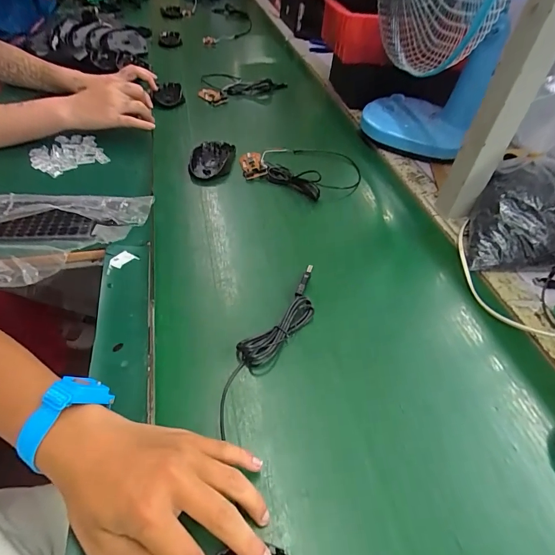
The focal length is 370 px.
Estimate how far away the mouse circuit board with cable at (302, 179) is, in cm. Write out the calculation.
Endpoints: (242, 172), (361, 176)
Real span ≈ 19.9 cm
Span in the image = √((361 − 242)² + (176 − 172)²) = 119 px
Depth = focal length × real span ÷ span in the image = 370 × 19.9 ÷ 119 = 61.9 cm
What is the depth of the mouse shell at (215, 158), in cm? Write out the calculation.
Endpoints: (189, 161), (233, 161)
Real span ≈ 7.5 cm
Span in the image = 233 − 189 = 44 px
Depth = focal length × real span ÷ span in the image = 370 × 7.5 ÷ 44 = 63.1 cm
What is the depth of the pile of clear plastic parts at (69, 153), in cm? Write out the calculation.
Endpoints: (32, 167), (101, 148)
Real span ≈ 11.6 cm
Span in the image = √((101 − 32)² + (167 − 148)²) = 72 px
Depth = focal length × real span ÷ span in the image = 370 × 11.6 ÷ 72 = 59.6 cm
